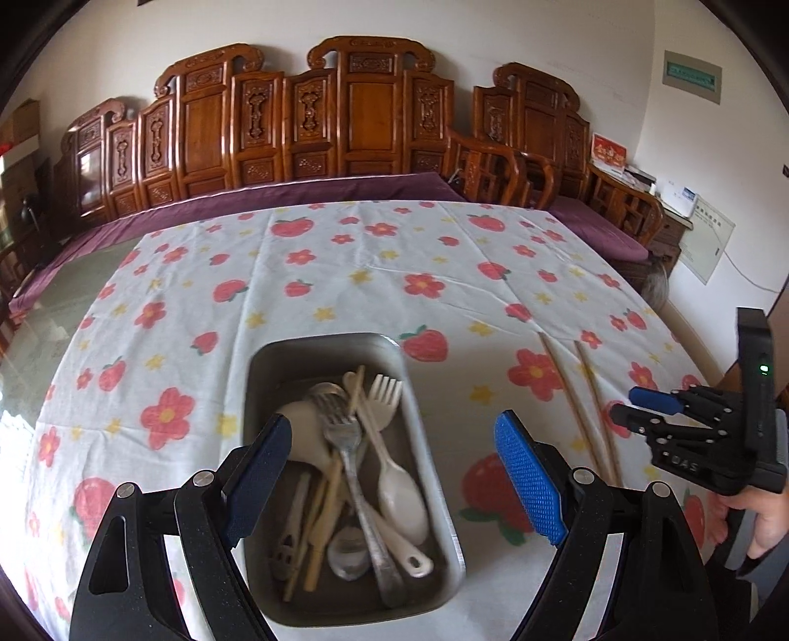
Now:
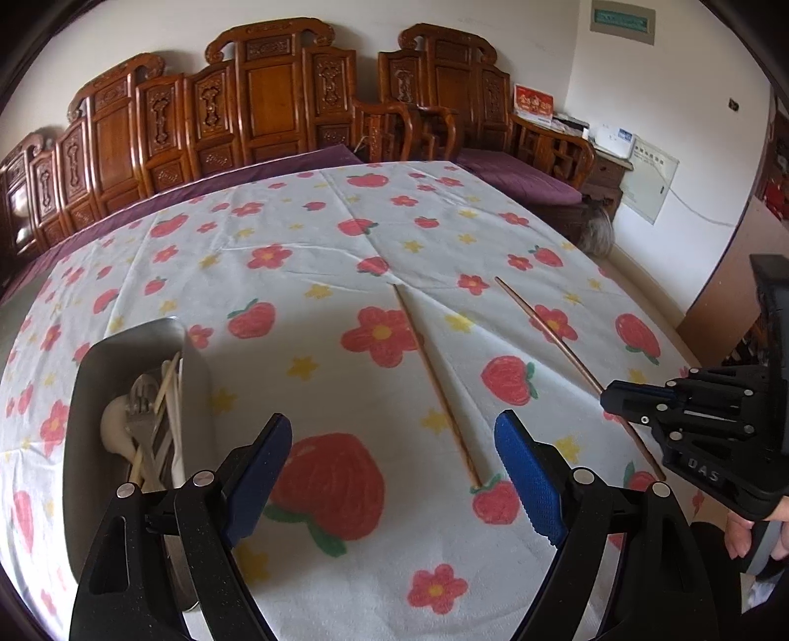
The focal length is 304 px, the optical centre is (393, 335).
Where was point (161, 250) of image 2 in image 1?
[292, 251]
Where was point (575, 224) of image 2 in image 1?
[639, 279]
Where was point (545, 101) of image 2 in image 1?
[619, 152]
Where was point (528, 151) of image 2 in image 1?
[602, 202]
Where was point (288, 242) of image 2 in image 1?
[438, 274]
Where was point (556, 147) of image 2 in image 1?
[628, 202]
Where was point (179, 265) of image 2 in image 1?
[323, 273]
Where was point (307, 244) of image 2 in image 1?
[456, 280]
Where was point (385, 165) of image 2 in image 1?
[496, 208]
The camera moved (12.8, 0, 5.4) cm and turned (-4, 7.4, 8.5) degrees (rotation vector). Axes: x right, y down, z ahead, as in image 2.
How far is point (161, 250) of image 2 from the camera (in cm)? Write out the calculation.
Match in image 1: (292, 251)
Lens distortion: too large to triangulate
Estimated depth ~ 35.0 cm
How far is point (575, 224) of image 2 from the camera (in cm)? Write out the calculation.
Match in image 1: (639, 279)
Lens distortion: too large to triangulate
Estimated depth ~ 104.1 cm
